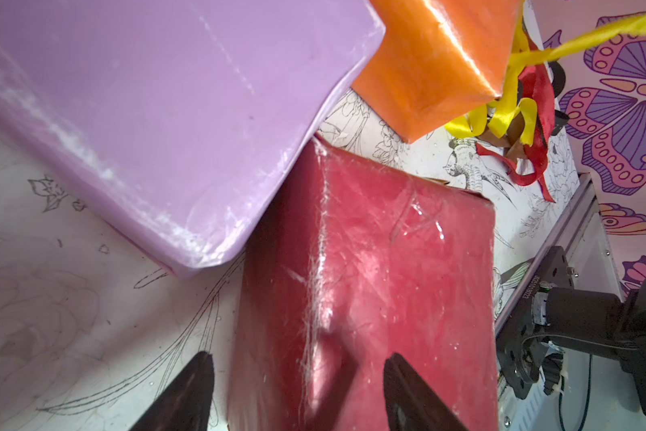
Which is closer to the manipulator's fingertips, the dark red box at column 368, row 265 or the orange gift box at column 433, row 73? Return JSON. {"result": "dark red box"}
